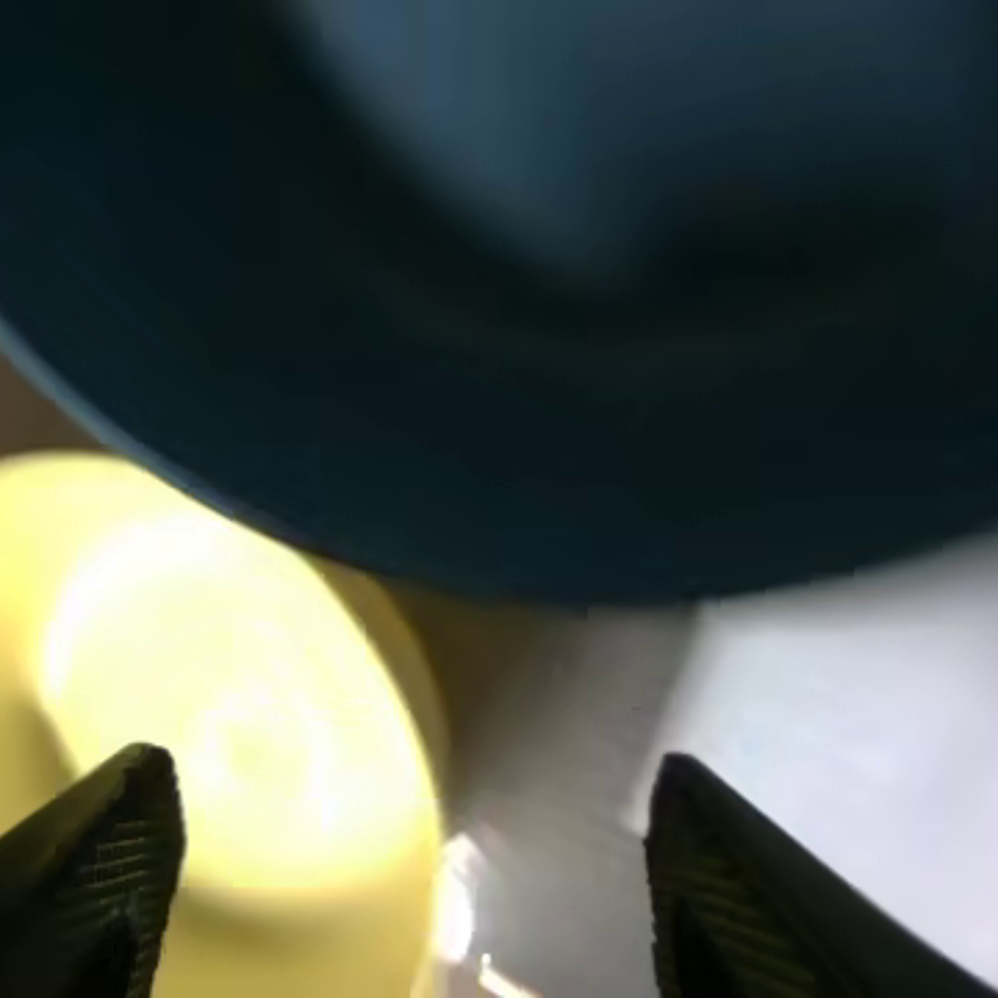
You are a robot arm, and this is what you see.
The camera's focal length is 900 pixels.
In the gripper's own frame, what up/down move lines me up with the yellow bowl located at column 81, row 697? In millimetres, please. Shift 49 millimetres down.
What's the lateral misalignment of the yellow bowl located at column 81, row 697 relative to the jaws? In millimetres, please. 70 millimetres left, approximately.
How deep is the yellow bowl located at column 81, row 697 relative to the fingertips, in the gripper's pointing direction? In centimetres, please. About 8.7 centimetres.
